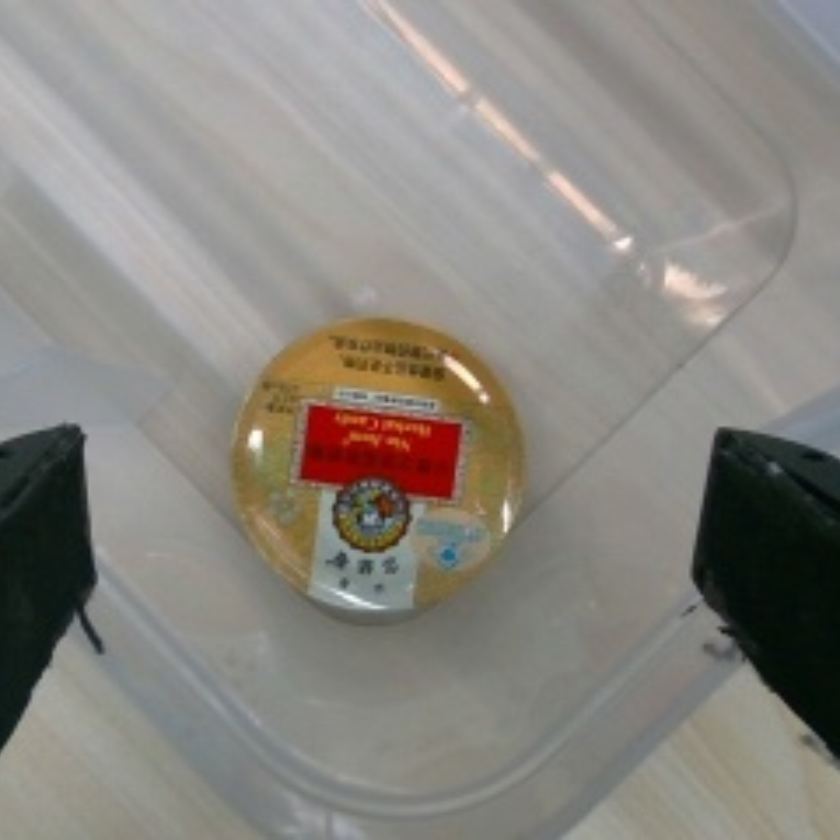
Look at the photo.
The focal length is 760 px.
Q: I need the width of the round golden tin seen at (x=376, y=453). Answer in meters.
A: The round golden tin seen at (x=376, y=453): about 0.068 meters.
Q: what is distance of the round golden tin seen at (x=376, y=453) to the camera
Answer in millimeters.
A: Roughly 175 millimeters from the viewpoint.
